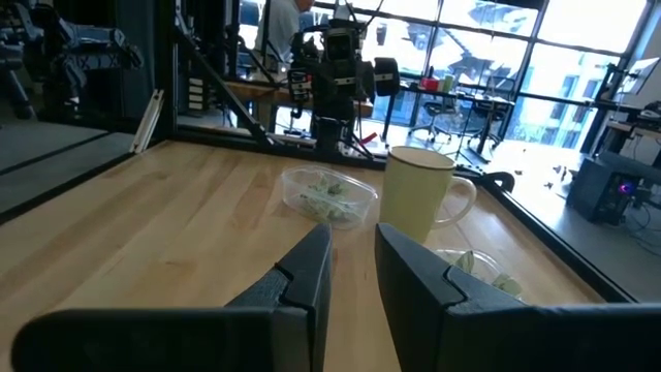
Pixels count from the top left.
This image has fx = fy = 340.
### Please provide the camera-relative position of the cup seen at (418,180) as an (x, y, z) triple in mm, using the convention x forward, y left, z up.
434, -116, 5

